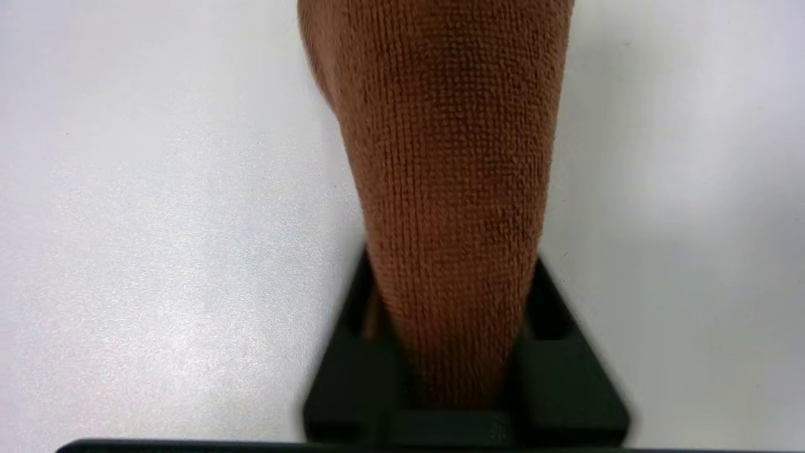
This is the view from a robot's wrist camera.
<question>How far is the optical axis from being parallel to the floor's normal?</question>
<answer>4 deg.</answer>
